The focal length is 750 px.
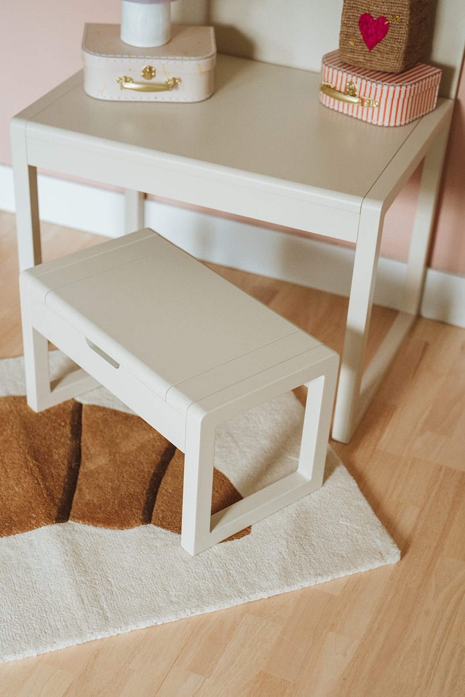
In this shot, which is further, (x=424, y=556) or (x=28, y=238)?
(x=28, y=238)

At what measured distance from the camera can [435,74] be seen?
1.43m

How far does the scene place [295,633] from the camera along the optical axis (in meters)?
1.12

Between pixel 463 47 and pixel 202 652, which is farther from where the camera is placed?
pixel 463 47

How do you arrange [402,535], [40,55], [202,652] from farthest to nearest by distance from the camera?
[40,55] → [402,535] → [202,652]

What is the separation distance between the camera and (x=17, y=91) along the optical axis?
197cm

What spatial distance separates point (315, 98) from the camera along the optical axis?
1.52 meters

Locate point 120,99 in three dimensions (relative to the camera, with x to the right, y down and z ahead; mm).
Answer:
(-218, -486, 1454)

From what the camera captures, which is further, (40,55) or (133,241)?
(40,55)

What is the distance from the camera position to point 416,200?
5.76 feet

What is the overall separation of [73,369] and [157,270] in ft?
1.23

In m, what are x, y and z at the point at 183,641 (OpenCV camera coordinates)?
(-0.07, 0.43, 1.10)

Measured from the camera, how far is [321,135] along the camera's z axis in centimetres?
138

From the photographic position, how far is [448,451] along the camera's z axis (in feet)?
4.83

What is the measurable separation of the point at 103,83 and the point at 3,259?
0.70m

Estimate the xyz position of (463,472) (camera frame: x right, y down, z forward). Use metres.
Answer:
(0.44, 0.24, 1.42)

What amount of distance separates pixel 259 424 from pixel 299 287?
21.2 inches

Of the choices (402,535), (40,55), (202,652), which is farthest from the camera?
(40,55)

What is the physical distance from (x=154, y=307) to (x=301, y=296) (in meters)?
0.73

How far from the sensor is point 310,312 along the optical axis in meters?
1.84

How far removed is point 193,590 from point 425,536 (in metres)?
0.41

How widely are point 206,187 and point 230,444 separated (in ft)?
1.62

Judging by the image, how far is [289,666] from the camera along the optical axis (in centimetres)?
107
